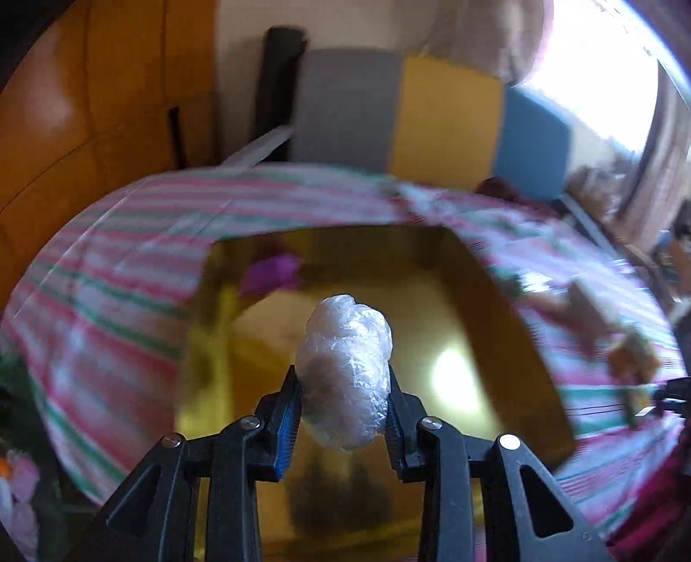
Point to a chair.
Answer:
(432, 113)

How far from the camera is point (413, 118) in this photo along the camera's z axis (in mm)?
743

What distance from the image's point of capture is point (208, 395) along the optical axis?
0.185 meters

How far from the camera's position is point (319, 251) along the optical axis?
28.8 cm

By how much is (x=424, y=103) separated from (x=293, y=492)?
41.16 inches

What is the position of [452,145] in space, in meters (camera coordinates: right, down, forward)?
(0.405, -0.559, 0.770)

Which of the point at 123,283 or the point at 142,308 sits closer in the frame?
the point at 142,308

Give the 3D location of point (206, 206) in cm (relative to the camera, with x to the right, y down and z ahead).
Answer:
(-22.6, -16.0, 39.0)

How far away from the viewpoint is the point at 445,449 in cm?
6.2

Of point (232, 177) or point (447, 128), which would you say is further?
point (447, 128)

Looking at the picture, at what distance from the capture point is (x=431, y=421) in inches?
2.99

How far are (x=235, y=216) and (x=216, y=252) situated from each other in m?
0.148

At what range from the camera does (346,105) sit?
75.7 centimetres

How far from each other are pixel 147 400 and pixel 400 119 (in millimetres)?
1002

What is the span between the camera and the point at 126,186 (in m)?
0.480

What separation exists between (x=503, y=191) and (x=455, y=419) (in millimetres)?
682

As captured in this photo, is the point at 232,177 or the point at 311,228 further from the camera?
the point at 232,177

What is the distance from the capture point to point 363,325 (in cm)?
10.5
